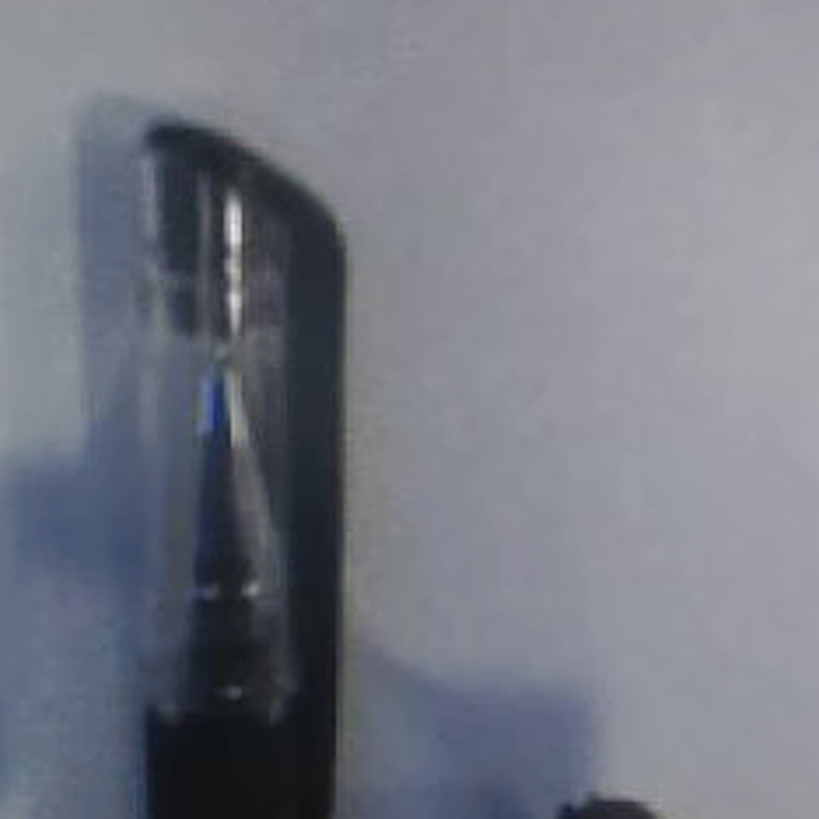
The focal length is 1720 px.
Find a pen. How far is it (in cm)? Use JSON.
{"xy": [239, 250], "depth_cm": 9.8}
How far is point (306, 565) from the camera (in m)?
0.103
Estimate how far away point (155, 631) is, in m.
0.110
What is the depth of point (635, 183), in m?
0.106
